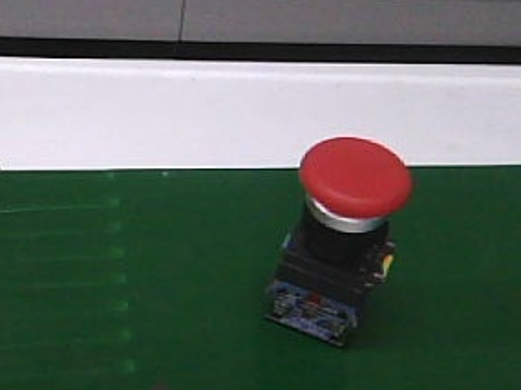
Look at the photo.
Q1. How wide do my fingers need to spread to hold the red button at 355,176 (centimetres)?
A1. about 3.7 cm

